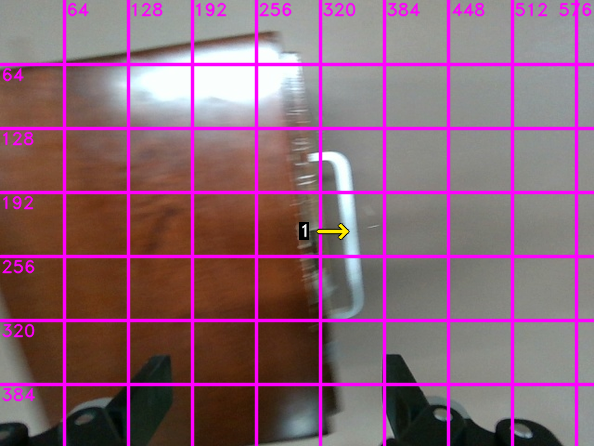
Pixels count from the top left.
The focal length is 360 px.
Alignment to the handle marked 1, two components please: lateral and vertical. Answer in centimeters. Translate 7.5 cm right and 2.6 cm up.
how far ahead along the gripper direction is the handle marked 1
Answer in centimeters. Approximately 34.2 cm.
